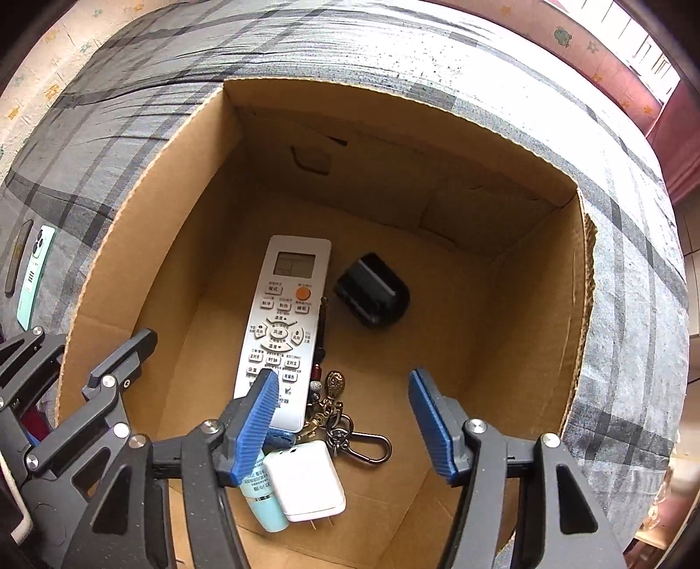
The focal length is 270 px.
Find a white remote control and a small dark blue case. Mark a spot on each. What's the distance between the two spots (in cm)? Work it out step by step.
White remote control: at (285, 324), depth ≈ 16.8 cm
Small dark blue case: at (372, 290), depth ≈ 16.4 cm
Offset in the image plane ≈ 5.9 cm
Depth offset = 16.8 − 16.4 = 0.4 cm
Distance = √(offset in the image plane² + depth offset²) = √(5.9² + 0.4²) = 5.9 cm
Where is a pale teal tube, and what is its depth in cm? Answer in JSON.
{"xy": [264, 499], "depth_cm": 13.6}
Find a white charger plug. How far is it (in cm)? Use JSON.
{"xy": [306, 481], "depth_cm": 13.8}
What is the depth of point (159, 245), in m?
0.119
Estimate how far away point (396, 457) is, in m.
0.164
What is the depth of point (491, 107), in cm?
24.0
